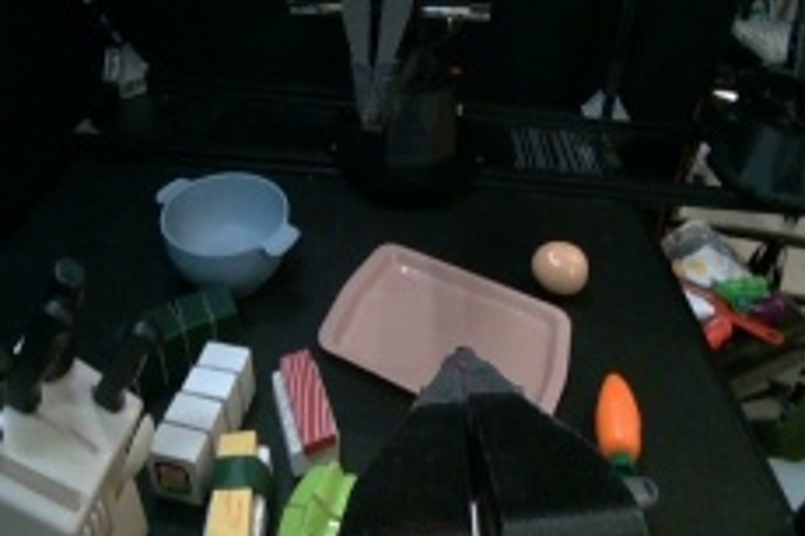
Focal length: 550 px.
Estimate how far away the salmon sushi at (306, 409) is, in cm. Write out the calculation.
Actual span ≈ 3.7 cm
Edge pixels: (280, 418), (330, 403)
Span in pixels = √((330 − 280)² + (418 − 403)²) = 52 px
Distance = focal length × actual span ÷ span in pixels = 550 × 3.7 ÷ 52 = 39.1 cm
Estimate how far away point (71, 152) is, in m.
0.620
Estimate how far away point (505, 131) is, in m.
0.786
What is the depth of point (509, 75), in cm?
81.6
